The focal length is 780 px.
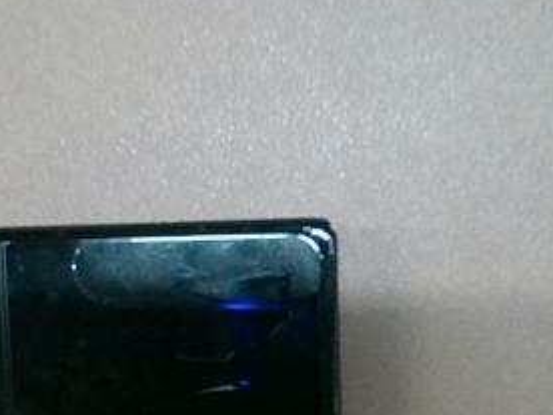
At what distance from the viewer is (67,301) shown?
124 mm

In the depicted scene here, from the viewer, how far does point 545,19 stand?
0.149m

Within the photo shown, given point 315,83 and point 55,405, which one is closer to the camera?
point 55,405

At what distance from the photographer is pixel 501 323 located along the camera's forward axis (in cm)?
14.5

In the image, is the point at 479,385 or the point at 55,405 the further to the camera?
the point at 479,385

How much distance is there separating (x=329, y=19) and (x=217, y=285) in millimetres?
55

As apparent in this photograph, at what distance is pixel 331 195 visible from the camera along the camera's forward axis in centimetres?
14.6

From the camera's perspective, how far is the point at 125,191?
145mm

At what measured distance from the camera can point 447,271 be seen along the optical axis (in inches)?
5.73

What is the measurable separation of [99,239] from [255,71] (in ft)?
0.147

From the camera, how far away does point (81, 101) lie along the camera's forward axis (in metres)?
0.145

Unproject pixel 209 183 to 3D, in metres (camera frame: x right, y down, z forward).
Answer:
(-0.013, -0.004, 0.145)

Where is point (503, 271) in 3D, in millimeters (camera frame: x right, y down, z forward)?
(41, 12, 146)

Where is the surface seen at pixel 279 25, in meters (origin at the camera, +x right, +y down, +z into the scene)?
(0.000, -0.033, 0.147)

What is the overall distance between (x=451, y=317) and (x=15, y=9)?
0.099m

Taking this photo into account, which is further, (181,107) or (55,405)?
(181,107)

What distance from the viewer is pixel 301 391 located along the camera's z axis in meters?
0.123

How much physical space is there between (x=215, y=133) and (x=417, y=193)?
0.039 meters

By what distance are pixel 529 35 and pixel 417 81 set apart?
21mm

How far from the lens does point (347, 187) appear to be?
14.6cm
